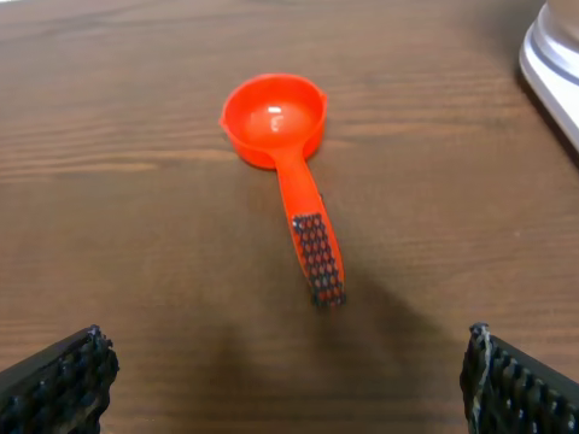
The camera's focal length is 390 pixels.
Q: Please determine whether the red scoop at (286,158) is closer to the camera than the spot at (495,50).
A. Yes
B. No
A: A.
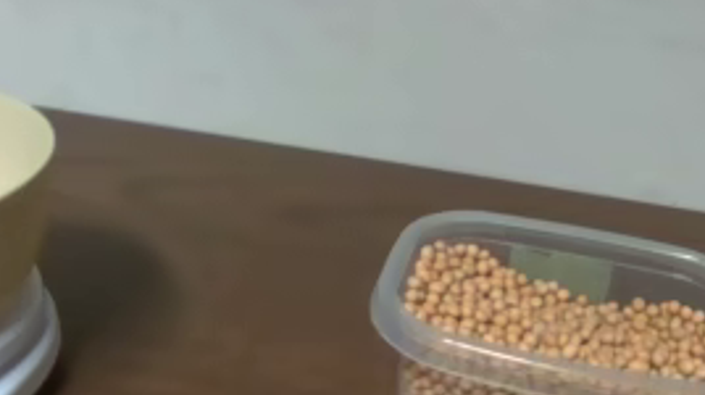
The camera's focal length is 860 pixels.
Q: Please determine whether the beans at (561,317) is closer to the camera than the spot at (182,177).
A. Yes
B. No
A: A.
